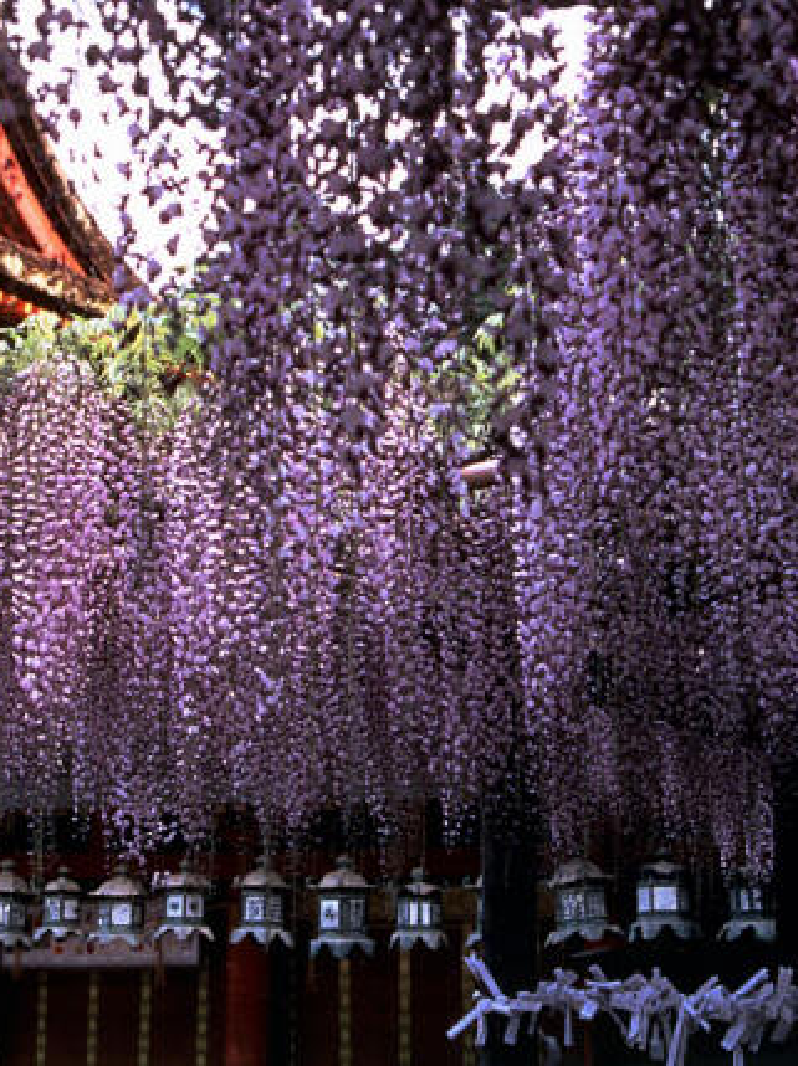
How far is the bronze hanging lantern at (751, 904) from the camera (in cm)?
829.7
